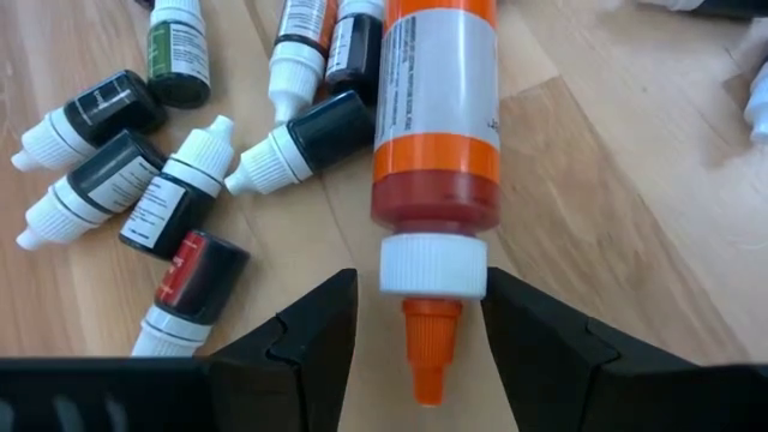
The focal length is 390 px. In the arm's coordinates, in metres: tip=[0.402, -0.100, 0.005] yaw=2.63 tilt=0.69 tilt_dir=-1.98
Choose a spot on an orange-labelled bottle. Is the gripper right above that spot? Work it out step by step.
Orange-labelled bottle: at (436, 157)
Going straight down, the gripper lands at: (422, 287)
Error right in the image ≈ 0.004 m
Error up in the image ≈ 0.025 m
Image right, in the arm's axes = (cos(yaw), sin(yaw)) = (cos(2.63), sin(2.63)) = (-0.872, 0.490)
Image up, in the arm's axes = (-sin(yaw), cos(yaw)) = (-0.490, -0.872)
Move = error right × image right + error up × image up = 0.004 × (-0.872, 0.490) + 0.025 × (-0.490, -0.872) = (-0.016, -0.020) m
New position = tip + move = (0.402, -0.100) + (-0.016, -0.020) = (0.386, -0.120) m
Length of the move = √((-0.016)² + (-0.020)²) = 0.026 m
Lined up (within 0.02 m)? 0.026 ≥ 0.02, so no
